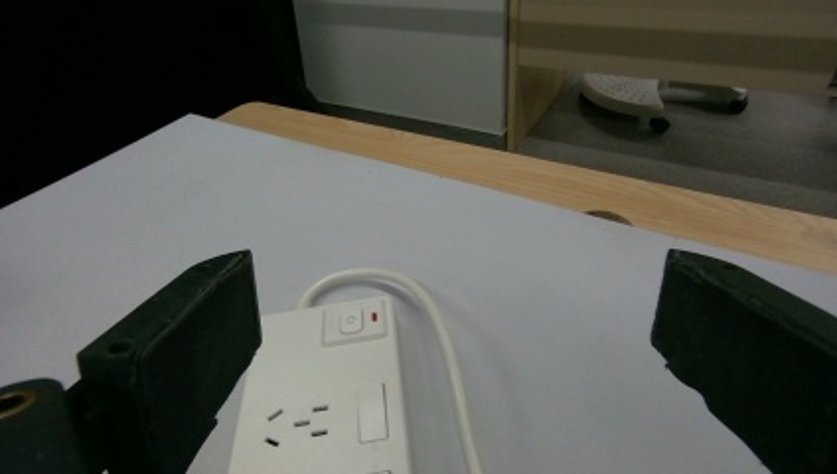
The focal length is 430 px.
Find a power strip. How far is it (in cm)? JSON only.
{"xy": [320, 419], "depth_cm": 21.2}
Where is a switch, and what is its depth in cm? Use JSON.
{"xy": [374, 429], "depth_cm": 20.6}
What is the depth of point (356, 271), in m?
0.307
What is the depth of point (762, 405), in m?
0.069
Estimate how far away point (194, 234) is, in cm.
38.3
